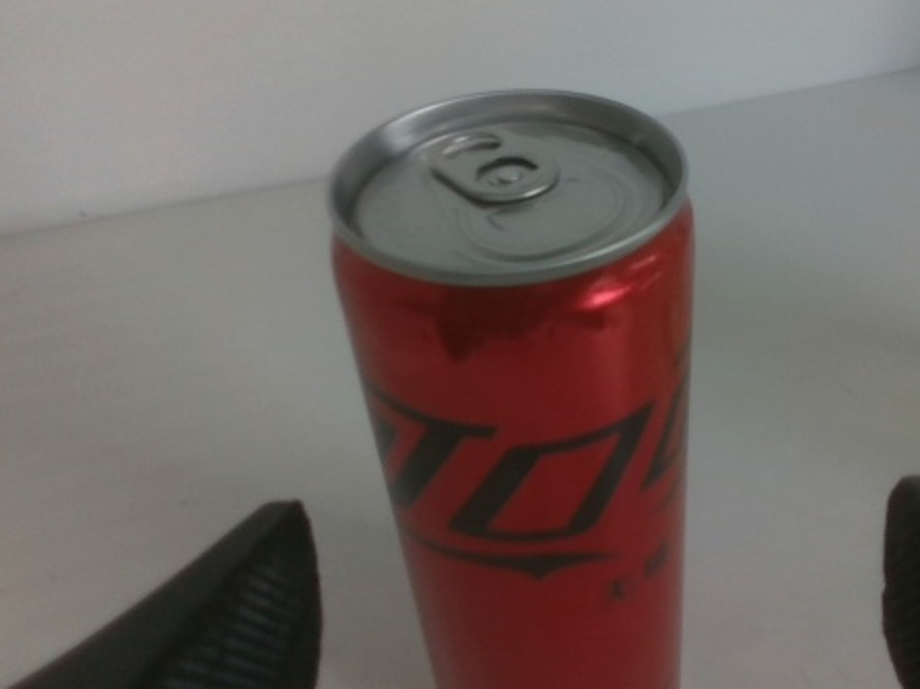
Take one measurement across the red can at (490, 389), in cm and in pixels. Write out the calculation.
Actual size ≈ 5.3 cm
Edges: (364, 389), (687, 389)
Size in pixels = 687 − 364 = 323 px
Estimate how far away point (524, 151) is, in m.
0.159
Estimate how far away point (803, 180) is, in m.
0.435
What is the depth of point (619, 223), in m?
0.144
